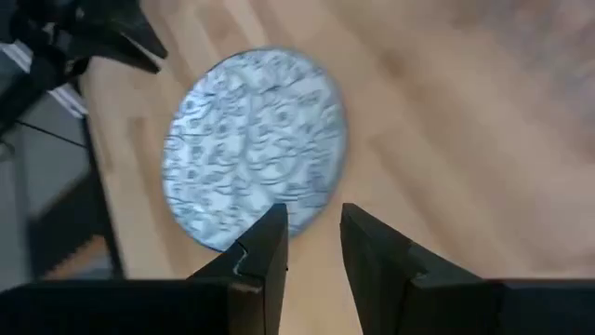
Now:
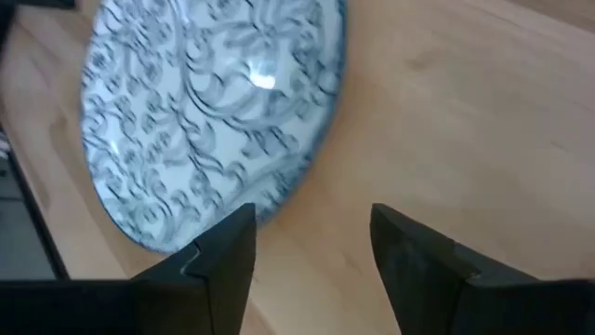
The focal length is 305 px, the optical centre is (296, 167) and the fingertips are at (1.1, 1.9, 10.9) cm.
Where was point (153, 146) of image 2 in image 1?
[210, 177]
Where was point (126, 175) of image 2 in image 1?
[187, 187]
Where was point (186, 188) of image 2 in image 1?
[225, 209]
